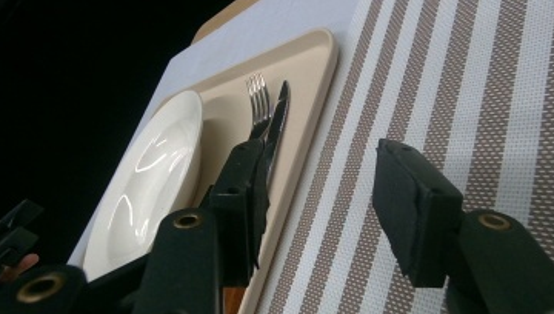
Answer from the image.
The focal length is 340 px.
1. 4 inches — is pixel (447, 123) closer than that to the camera?
No.
2. 2.6 inches — is pixel (422, 313) closer than that to the camera?
No.
3. 4 inches — is pixel (370, 297) closer than that to the camera?
No.
4. 9 inches — is pixel (507, 171) closer than that to the camera?
Yes.
5. 4 inches — is pixel (262, 256) closer than that to the camera?
No.
